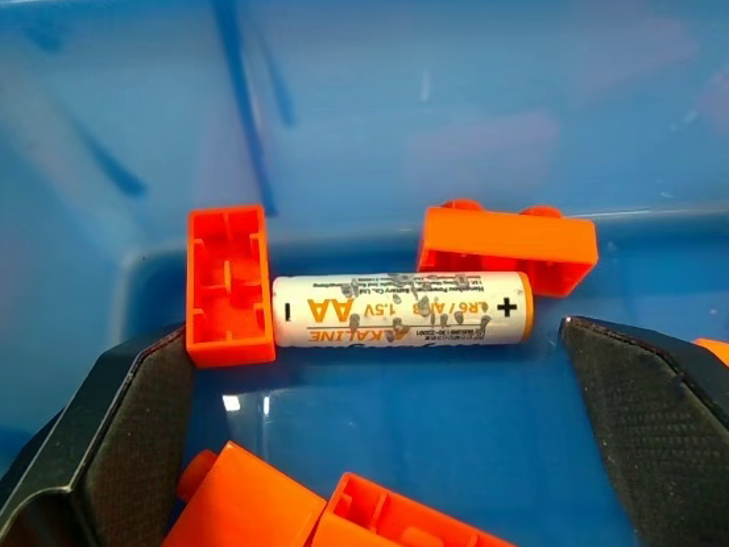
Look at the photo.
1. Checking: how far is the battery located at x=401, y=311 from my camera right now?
10.5 cm.
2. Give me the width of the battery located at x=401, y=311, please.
1.5 cm.
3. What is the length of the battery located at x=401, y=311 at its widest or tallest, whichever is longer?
5.2 cm.
